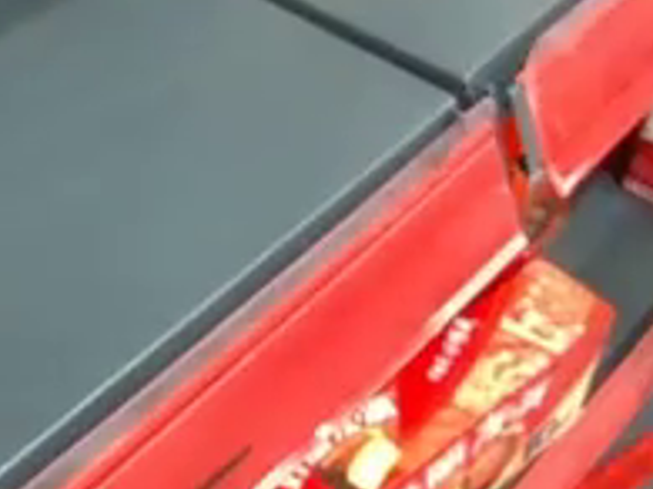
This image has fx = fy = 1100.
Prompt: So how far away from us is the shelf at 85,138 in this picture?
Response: 28.0 centimetres

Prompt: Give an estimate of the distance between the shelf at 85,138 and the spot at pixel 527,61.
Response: 12.9 centimetres

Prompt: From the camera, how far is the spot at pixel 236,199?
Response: 27.0 centimetres

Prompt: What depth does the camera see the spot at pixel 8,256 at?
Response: 25.2 centimetres

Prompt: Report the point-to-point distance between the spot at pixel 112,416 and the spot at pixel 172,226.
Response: 5.4 centimetres

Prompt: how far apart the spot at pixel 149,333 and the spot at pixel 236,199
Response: 4.6 centimetres

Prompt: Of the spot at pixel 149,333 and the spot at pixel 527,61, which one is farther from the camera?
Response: the spot at pixel 527,61

